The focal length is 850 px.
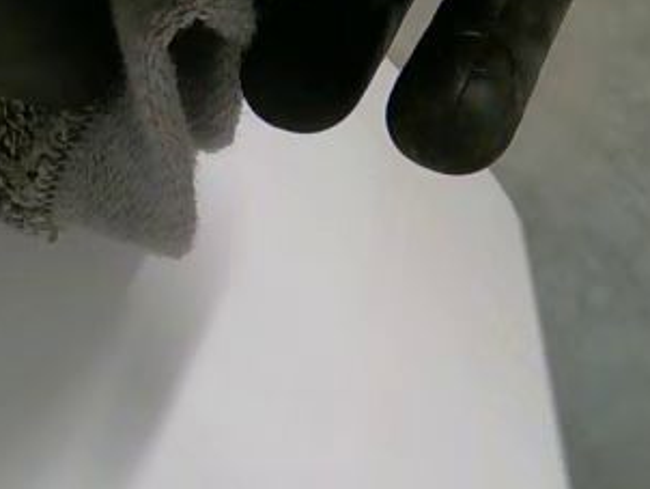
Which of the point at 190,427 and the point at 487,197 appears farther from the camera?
the point at 487,197

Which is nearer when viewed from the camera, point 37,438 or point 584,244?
point 37,438

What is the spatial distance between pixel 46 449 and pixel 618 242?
56.3 cm

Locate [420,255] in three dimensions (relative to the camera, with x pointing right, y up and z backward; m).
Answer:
(0.041, -0.004, -0.386)

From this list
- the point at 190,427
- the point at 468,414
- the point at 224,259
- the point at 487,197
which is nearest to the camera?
the point at 190,427

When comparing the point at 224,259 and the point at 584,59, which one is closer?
the point at 224,259

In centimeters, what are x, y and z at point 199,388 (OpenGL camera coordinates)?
(-3.0, -3.4, -20.5)

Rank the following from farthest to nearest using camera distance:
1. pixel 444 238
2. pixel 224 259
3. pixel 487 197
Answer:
pixel 487 197
pixel 444 238
pixel 224 259

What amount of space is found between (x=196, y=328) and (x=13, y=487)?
0.247ft

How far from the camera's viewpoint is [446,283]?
15.55 inches

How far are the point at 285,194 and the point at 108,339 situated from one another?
4.99 inches

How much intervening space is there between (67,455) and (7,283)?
0.121 feet

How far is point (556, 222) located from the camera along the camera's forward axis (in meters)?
0.65

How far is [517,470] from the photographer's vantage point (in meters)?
0.35

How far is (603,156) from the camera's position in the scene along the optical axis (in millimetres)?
625

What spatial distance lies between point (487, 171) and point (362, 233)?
0.940ft

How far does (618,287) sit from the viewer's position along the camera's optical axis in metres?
0.67

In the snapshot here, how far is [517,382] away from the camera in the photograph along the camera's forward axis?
1.326ft

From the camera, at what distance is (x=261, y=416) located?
221mm

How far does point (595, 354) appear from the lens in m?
0.70

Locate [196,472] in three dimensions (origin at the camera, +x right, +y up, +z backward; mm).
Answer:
(-28, -50, -189)

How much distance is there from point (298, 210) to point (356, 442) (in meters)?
0.09

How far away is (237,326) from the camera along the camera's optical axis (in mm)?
232
